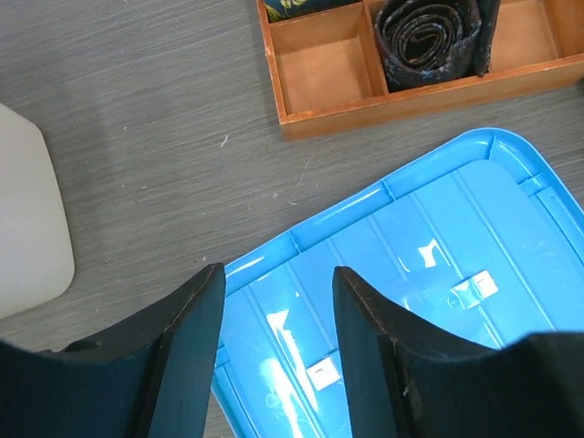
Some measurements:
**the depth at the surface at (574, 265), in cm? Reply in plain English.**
Looking through the camera, the surface at (574, 265) is about 32.5 cm away.

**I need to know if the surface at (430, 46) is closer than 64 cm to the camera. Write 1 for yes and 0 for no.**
1

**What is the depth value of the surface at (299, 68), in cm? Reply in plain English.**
The surface at (299, 68) has a depth from the camera of 37.7 cm.

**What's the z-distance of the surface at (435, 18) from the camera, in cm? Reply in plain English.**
The camera depth at the surface at (435, 18) is 33.5 cm.

